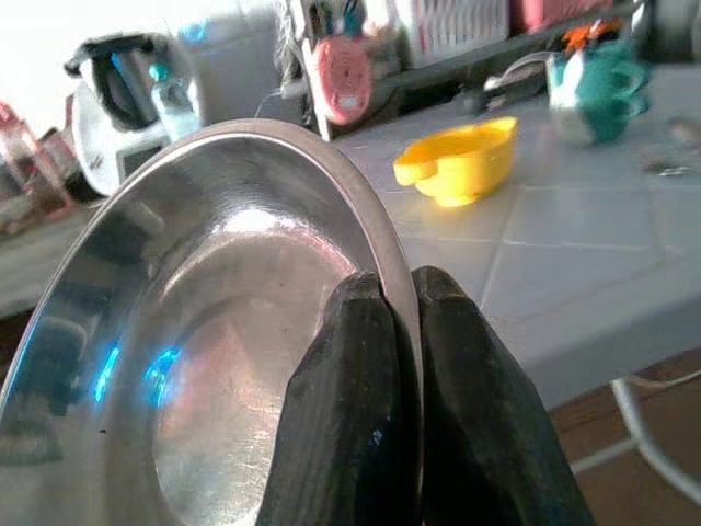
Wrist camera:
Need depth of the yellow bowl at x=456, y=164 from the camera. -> 15 inches.
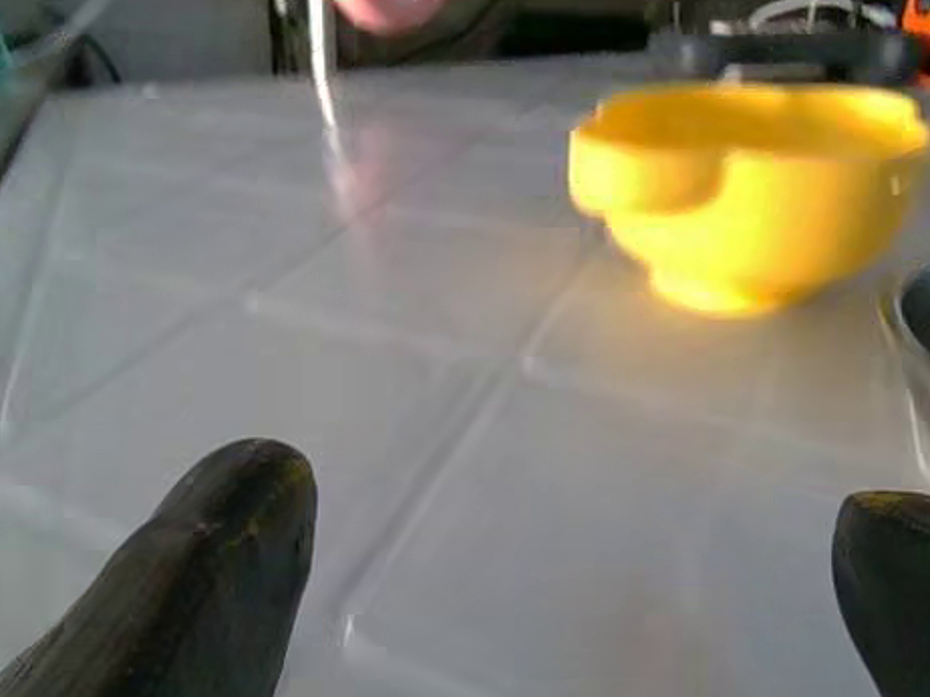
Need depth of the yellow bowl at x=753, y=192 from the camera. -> 9 inches.
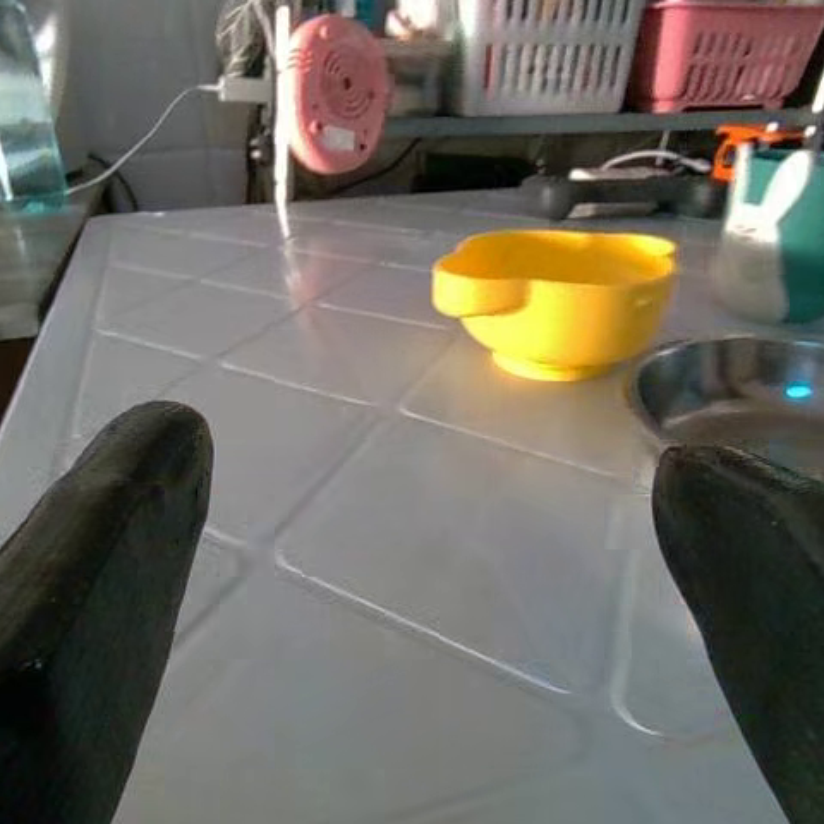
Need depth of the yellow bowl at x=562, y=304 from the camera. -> 12 inches.
